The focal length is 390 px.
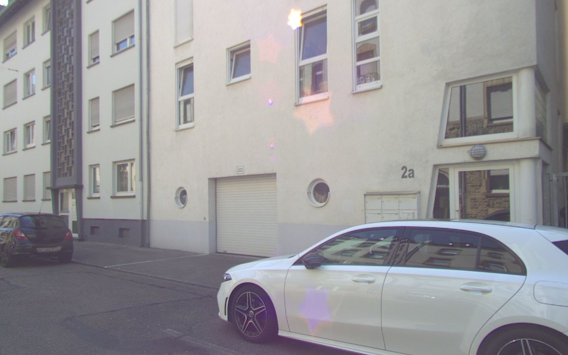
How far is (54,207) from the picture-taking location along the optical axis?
728 inches

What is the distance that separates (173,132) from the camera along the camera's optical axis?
1312 cm

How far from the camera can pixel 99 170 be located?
16.6 meters

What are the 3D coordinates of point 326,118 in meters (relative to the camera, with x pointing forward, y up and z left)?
(9.43, 1.36, -1.00)

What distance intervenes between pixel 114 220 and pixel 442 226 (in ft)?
47.1

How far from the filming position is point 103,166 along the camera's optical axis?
16003mm

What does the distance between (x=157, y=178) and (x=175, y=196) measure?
3.96 feet

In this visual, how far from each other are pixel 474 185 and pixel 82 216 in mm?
15408

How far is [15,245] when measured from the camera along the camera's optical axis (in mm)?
10004

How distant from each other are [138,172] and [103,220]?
3.05 m

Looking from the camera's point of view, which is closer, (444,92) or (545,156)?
(545,156)

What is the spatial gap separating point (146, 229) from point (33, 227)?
4065 millimetres

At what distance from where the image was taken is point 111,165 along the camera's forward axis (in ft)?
51.2

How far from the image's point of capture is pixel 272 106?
413 inches

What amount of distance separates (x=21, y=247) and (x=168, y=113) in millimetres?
5921

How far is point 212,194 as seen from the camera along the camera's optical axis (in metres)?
12.0

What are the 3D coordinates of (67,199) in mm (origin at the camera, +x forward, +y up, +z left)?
(19002, -1070, 10699)

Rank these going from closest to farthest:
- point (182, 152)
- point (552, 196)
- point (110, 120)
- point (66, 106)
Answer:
1. point (552, 196)
2. point (182, 152)
3. point (110, 120)
4. point (66, 106)

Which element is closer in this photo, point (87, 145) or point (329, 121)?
point (329, 121)

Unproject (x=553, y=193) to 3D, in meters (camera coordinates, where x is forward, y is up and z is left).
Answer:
(6.89, -0.27, -4.59)

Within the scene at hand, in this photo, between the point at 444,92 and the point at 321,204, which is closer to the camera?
the point at 444,92

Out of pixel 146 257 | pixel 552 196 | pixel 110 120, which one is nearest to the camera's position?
pixel 552 196

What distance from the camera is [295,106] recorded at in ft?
32.9
